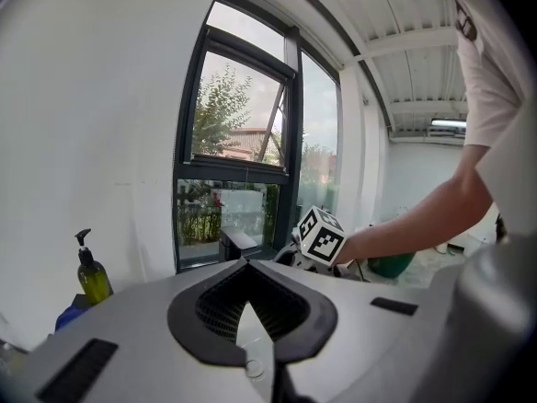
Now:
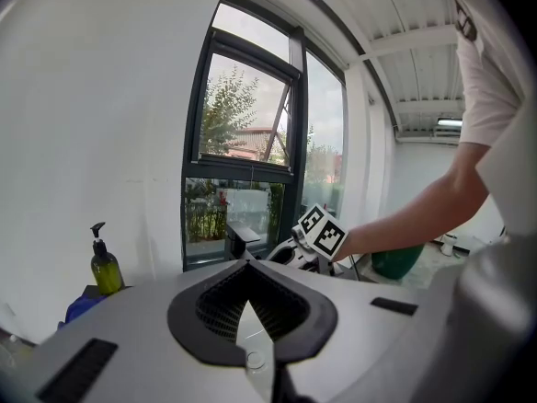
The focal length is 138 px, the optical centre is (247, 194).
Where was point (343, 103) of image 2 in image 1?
[337, 103]
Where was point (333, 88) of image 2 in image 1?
[328, 89]
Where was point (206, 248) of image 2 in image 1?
[200, 251]
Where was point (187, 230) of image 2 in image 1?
[180, 232]
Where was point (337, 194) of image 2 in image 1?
[332, 194]
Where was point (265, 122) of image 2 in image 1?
[259, 122]
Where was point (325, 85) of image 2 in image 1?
[319, 85]
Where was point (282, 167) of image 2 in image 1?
[277, 168]
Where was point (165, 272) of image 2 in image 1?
[157, 279]
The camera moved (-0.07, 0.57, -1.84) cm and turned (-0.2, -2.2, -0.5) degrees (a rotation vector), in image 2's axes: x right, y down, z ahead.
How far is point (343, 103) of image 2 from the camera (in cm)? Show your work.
Same point in image 1: (337, 103)
Lens distortion: too large to triangulate
Depth ≈ 149.2 cm
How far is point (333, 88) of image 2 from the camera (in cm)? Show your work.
Same point in image 1: (328, 89)
Lens distortion: too large to triangulate
Depth ≈ 132.5 cm
